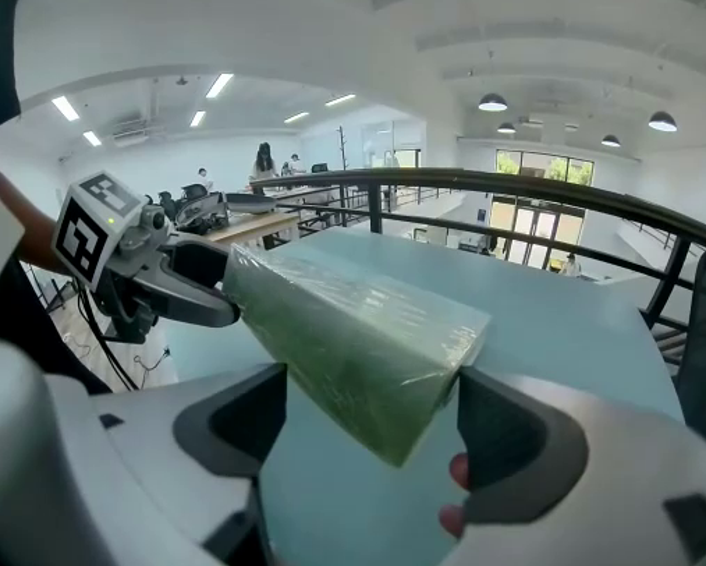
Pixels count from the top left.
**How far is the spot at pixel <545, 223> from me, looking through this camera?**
approximately 551.4 cm

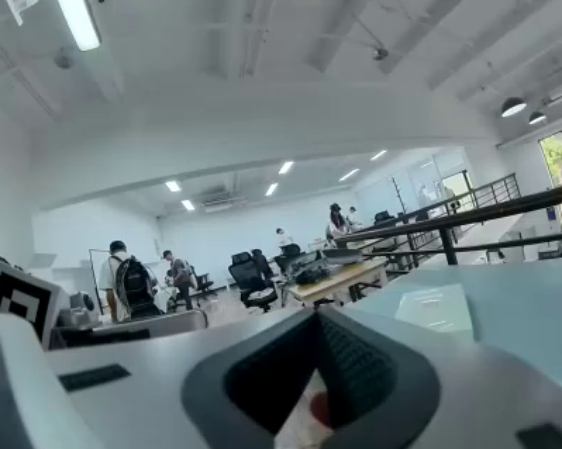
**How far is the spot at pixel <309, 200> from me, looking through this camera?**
approximately 605.9 cm

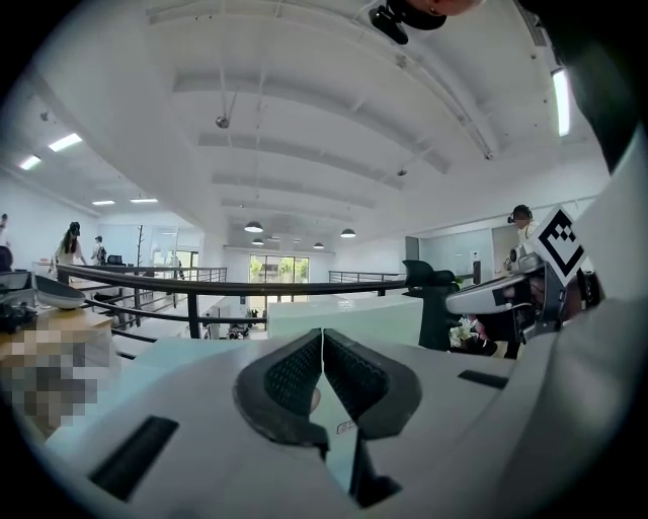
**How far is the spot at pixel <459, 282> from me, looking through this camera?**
approximately 157.5 cm

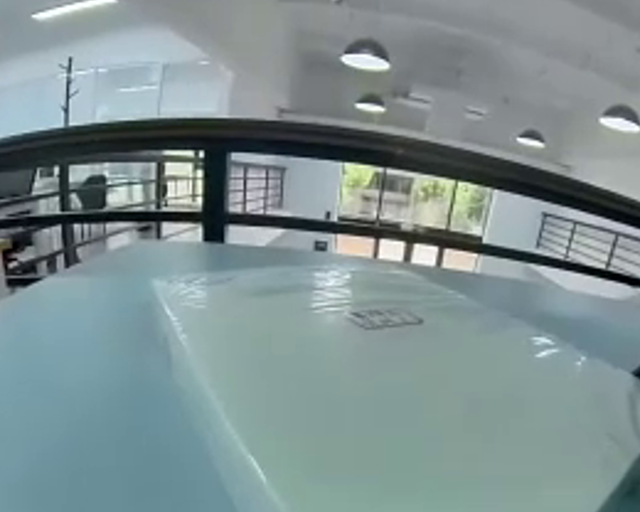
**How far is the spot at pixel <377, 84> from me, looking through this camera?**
approximately 658.7 cm

